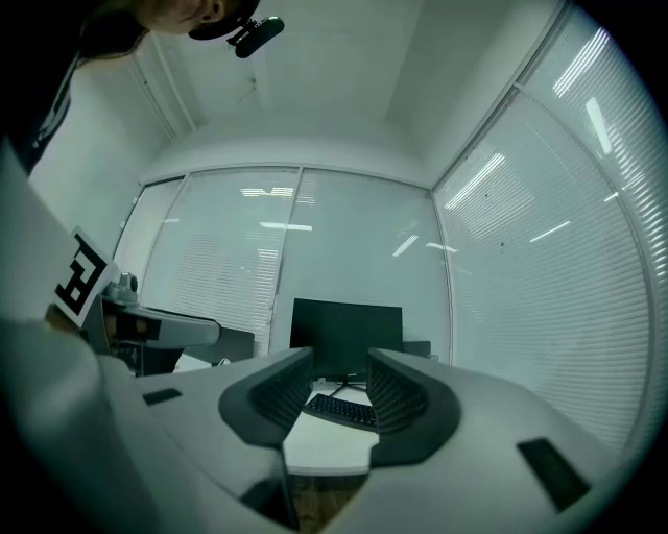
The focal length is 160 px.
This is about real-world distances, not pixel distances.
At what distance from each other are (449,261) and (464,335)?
22.82 inches

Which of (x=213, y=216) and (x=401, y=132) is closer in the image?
(x=213, y=216)

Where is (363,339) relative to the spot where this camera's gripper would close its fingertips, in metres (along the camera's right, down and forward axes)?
(0.149, 0.313, 0.664)

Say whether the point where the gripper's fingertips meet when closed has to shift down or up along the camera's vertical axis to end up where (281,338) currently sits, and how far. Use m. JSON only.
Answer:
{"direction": "down", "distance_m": 0.366}

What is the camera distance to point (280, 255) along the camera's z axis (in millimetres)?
1018

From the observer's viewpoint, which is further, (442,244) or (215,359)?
(442,244)

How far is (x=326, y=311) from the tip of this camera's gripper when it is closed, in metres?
0.673

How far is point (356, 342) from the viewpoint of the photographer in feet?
2.474

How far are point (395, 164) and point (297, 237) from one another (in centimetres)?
128.6

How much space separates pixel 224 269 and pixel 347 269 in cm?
84.2

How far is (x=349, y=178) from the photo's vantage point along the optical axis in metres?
1.292

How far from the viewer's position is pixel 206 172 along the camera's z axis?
1188 mm

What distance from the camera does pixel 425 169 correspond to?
1.413 meters

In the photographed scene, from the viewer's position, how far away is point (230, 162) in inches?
48.38

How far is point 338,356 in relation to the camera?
70.7 cm

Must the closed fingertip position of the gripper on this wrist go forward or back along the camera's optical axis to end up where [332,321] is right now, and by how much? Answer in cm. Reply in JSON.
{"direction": "forward", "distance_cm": 64.6}

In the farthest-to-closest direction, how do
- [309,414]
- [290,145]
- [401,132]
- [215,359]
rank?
[401,132] → [290,145] → [215,359] → [309,414]

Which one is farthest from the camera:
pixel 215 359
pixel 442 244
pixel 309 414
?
pixel 442 244

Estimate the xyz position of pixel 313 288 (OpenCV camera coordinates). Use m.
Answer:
(-0.143, 0.124, 0.986)

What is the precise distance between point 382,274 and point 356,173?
0.949 meters

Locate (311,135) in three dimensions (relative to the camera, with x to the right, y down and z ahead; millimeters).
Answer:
(-274, -1486, 1432)

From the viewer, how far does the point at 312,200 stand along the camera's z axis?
1181mm

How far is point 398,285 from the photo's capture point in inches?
41.41

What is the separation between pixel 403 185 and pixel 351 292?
1.162 meters

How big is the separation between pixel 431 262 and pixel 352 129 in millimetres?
1773

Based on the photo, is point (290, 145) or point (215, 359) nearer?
point (215, 359)

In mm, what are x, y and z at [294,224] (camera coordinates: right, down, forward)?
(-301, -320, 1102)
